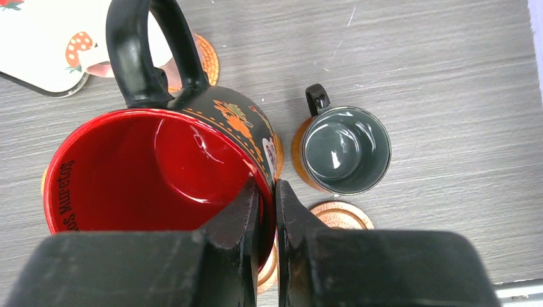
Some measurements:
Which lies at a shorter distance from the camera: the spot at <241, 128> or the spot at <405, 110>? Answer in a sentence.
The spot at <241, 128> is in front.
What distance is the spot at <98, 36> from the camera at, in millimeters? Tell me briefly.
378 millimeters from the camera.
What depth does the camera see the spot at <481, 196> at, in millimeters? Tell me briefly.
Around 371 millimeters.
